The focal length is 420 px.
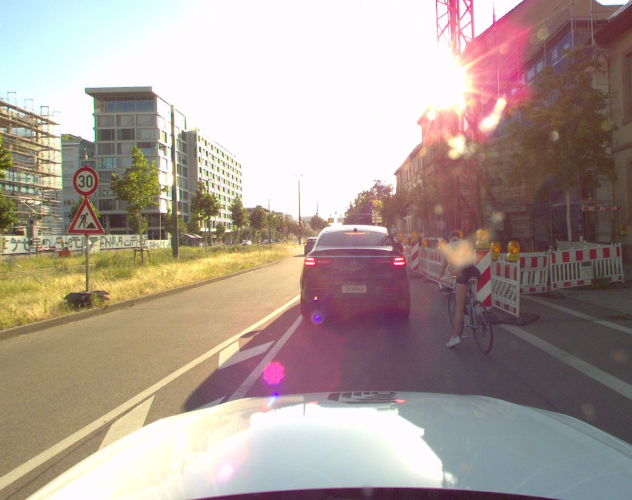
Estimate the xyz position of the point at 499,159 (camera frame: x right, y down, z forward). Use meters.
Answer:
(7.33, -3.55, 15.96)

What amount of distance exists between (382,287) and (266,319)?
2352 mm

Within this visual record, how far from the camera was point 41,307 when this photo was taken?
879 cm

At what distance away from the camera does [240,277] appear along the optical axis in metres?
16.1

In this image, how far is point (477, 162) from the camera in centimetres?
1475

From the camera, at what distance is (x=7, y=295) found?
1142cm

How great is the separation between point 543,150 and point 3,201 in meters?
36.5

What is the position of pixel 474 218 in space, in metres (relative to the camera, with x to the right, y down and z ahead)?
(6.05, -1.17, 15.38)

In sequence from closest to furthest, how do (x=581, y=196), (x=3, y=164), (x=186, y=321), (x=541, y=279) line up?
1. (x=186, y=321)
2. (x=541, y=279)
3. (x=3, y=164)
4. (x=581, y=196)

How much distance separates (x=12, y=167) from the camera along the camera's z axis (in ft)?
40.9

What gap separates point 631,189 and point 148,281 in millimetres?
16285

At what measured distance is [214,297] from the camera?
10797 mm

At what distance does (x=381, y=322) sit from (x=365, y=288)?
25.7 inches

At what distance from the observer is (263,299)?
34.0ft

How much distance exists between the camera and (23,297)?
11.1 metres

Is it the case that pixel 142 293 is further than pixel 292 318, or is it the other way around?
pixel 142 293

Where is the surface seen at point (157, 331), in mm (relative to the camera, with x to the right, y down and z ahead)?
(-2528, 1291, 7232)

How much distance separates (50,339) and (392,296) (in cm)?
525

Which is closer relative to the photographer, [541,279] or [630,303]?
[630,303]

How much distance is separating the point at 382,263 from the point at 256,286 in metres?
6.81

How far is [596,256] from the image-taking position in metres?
9.95

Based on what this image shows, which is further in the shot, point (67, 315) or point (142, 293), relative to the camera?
point (142, 293)

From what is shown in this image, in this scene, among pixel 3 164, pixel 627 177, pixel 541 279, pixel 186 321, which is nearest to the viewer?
pixel 186 321
